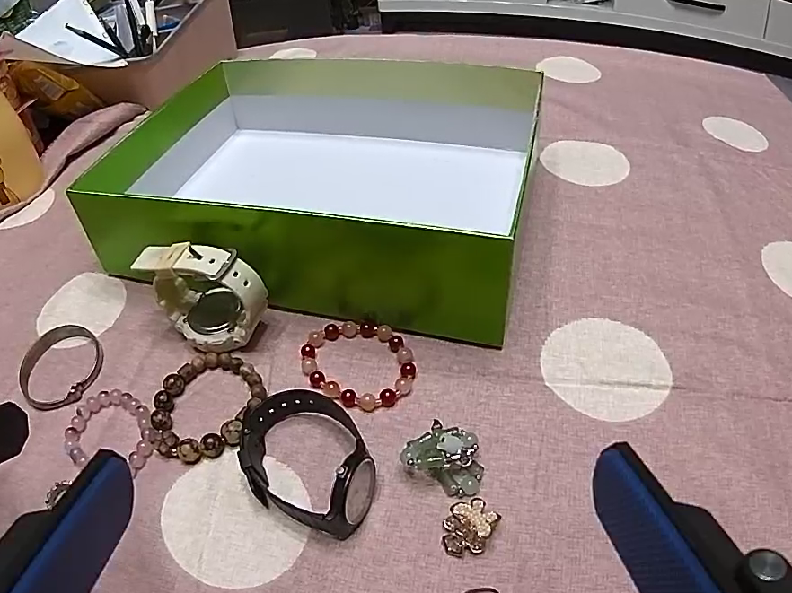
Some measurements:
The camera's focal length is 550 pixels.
<question>Which is nearest the camera out of the gold flower charm near (470, 523) and the cream watch?</question>
<answer>The nearer to the camera, of the gold flower charm near (470, 523) and the cream watch, is the gold flower charm.</answer>
<question>Grasp planning: width of the cream watch? In mm, please.</question>
<answer>Side to side, the width of the cream watch is about 65mm.</answer>
